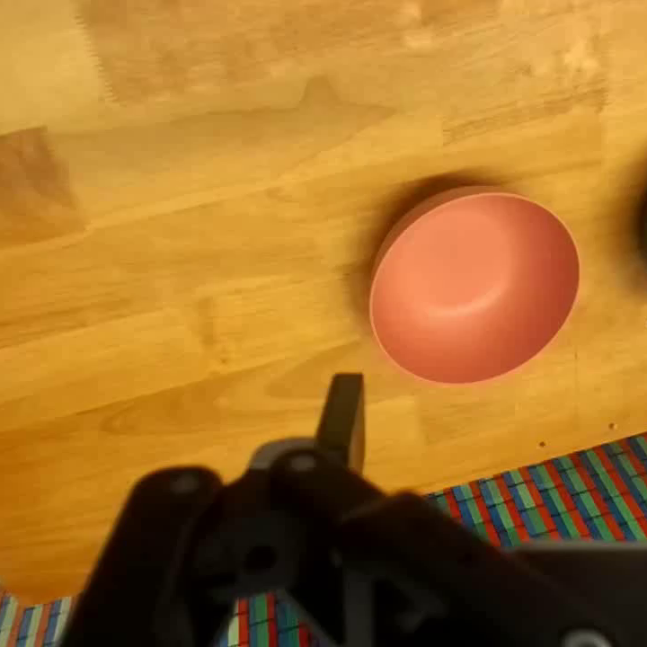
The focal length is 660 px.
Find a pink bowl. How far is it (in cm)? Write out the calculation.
Pixel: (475, 266)
Edge pixels: (375, 270), (572, 304)
Span in pixels = √((572 - 375)² + (304 - 270)²) = 200 px
Physical span ≈ 16.6 cm
Depth = focal length × physical span / span in pixels = 660 × 16.6 / 200 = 54.8 cm
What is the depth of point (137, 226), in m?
0.488
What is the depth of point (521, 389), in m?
0.666
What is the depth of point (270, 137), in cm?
47.5
